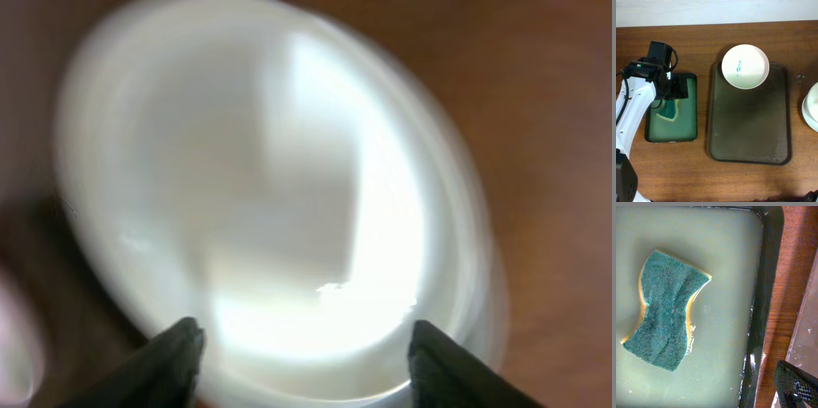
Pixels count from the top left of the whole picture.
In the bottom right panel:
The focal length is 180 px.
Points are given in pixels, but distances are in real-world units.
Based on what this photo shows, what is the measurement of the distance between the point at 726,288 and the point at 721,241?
5.3cm

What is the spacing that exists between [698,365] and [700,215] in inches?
6.98

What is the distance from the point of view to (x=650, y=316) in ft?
0.607

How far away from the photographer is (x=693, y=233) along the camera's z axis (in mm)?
200

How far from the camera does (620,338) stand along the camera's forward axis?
0.205 meters

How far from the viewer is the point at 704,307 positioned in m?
0.219

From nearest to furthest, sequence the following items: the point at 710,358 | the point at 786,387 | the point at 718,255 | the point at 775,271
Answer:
the point at 786,387 → the point at 775,271 → the point at 718,255 → the point at 710,358

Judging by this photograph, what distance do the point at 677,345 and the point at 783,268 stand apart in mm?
155

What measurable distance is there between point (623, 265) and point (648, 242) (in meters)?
0.039

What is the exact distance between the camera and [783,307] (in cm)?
24.4

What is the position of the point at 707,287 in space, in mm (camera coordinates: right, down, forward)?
(-12, -23, 215)

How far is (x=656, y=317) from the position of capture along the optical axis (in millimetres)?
187

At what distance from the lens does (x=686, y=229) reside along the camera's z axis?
197 millimetres

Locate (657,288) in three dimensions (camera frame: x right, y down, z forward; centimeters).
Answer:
(-6.1, -1.9, 18.1)

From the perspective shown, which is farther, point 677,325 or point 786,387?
point 677,325

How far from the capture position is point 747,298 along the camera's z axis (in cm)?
22.7

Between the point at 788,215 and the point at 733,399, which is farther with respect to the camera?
the point at 733,399
